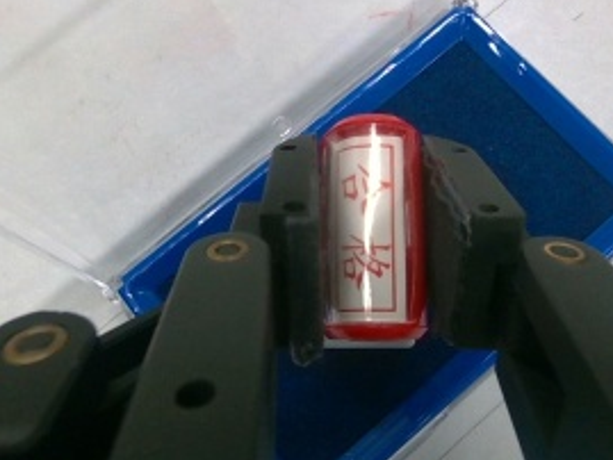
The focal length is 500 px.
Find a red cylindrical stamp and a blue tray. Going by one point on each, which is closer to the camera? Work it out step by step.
Red cylindrical stamp: pixel (370, 144), depth ≈ 10.5 cm
Blue tray: pixel (361, 401), depth ≈ 12.9 cm
Comparison: 10.5 < 12.9
Answer: red cylindrical stamp
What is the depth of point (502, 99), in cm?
14.3
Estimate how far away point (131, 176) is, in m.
0.161
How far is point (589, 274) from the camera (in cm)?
7.4
